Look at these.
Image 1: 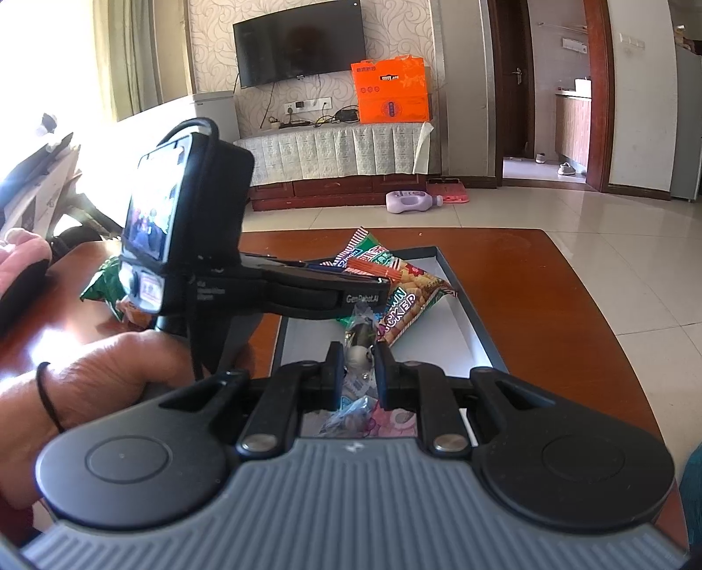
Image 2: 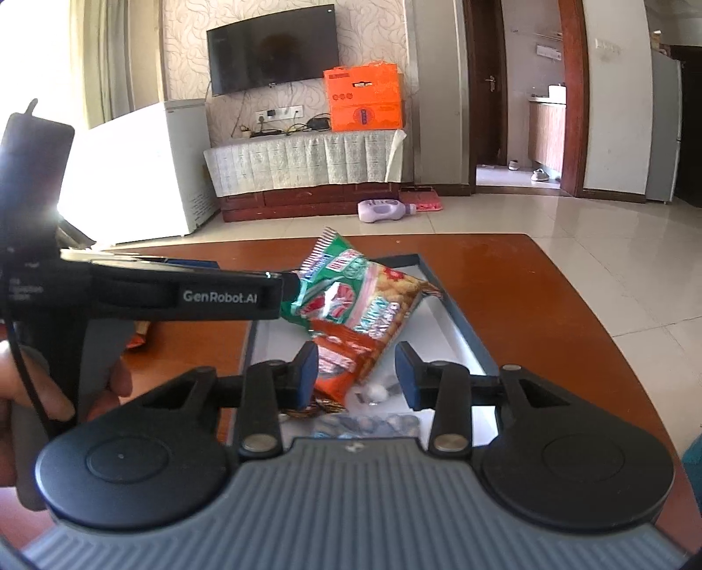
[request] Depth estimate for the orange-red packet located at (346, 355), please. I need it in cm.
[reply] 24.7 cm
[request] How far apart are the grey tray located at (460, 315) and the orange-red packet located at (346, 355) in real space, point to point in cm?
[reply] 10.2 cm
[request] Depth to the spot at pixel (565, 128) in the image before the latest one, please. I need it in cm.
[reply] 283.0 cm
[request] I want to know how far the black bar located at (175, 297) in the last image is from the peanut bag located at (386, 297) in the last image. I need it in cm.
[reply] 18.3 cm
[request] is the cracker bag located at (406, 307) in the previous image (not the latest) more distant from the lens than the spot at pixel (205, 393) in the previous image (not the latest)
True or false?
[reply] true
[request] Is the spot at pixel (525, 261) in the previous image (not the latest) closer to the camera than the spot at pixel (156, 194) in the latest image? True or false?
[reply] true
